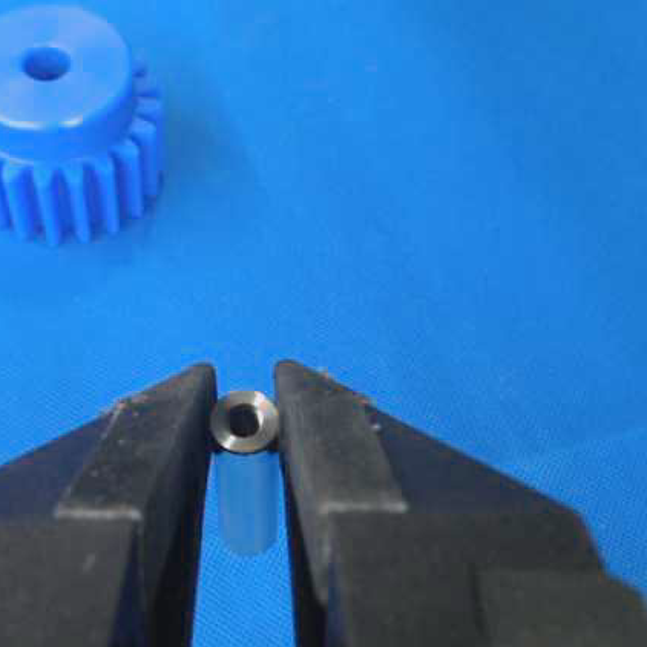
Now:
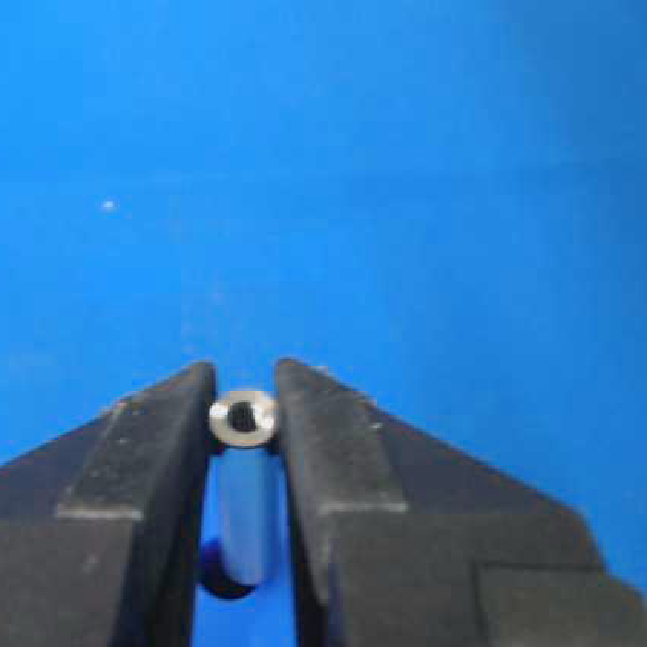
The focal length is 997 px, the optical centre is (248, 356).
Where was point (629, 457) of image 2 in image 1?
[371, 47]
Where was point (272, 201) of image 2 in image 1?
out of view
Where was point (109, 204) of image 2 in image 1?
out of view
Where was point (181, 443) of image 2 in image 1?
on the gripper
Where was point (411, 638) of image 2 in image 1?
on the gripper
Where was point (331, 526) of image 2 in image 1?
on the gripper
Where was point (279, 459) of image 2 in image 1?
moved
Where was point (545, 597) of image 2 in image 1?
on the gripper
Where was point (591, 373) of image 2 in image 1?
out of view
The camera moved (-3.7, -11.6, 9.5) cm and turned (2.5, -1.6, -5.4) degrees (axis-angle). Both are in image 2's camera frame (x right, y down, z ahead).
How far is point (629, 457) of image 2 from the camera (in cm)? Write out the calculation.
In image 1: (371, 47)
Lens distortion: small
Corrected for the turn = (371, 47) rotated by (-2.5, 1.6, 5.4) degrees = (424, 107)
Disparity in y = 107 − 457 = -350 px
Pixels from centre = 107 − 356 = -249 px
Depth = (focal length × move down − pixels from centre × move ahead) / disparity = (997 × (-11.6) − (-249) × 9.5) / (-350) = (-11565.2 − (-2365.5)) / (-350) = -9199.7 / (-350) = 26.3 cm
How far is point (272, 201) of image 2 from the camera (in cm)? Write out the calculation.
In image 1: out of view, so can't triangulate
Depth ≈ 30.4 cm
